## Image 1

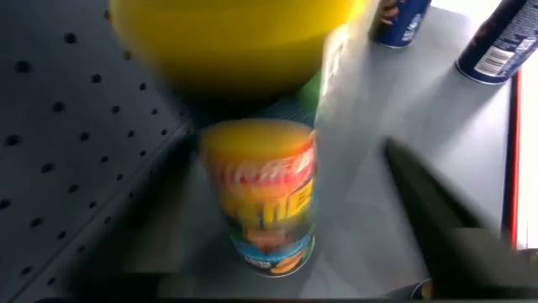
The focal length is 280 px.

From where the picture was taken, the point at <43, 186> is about 17.4 cm away.
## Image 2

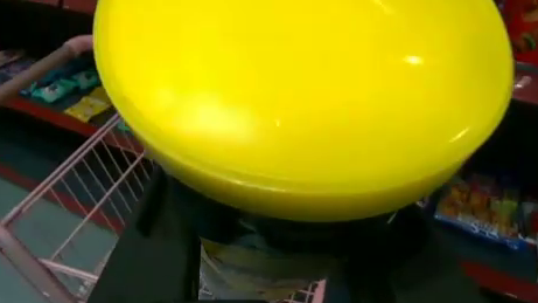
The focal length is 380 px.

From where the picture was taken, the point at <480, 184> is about 92.3 cm away.
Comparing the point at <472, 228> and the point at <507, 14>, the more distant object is the point at <472, 228>.
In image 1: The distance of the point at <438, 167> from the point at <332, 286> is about 16.2 cm.
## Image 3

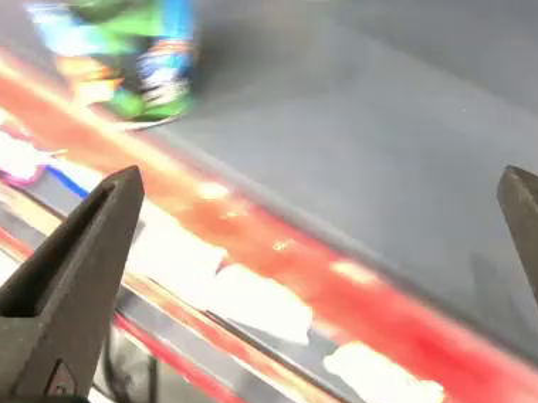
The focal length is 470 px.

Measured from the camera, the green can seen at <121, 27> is 20.9 cm away.
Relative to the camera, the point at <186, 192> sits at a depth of 25.5 cm.
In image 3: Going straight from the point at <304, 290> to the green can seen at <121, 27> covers 14.8 cm.
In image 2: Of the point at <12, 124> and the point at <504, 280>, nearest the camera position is the point at <504, 280>.
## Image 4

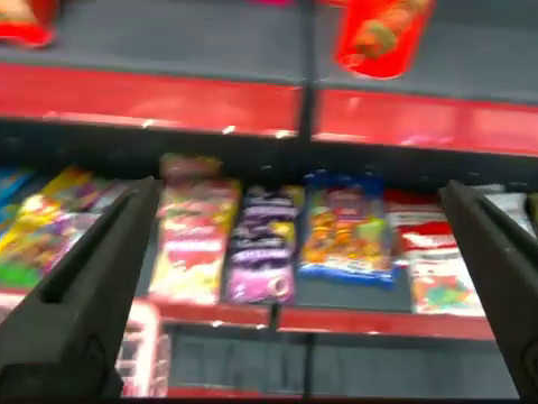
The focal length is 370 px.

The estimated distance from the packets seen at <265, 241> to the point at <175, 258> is 16.0 cm.
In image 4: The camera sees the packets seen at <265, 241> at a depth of 66.0 cm.
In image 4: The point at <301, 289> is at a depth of 61.1 cm.
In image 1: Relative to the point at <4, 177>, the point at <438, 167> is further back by 11.8 cm.
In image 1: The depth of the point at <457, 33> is 41.5 cm.
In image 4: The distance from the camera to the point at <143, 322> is 35.8 cm.
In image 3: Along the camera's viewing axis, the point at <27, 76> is 29.6 cm out.
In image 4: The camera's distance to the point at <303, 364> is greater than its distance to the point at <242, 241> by 27.1 cm.
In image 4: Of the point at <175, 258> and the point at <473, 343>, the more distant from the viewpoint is the point at <473, 343>.
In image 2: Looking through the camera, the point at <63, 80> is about 125.9 cm away.
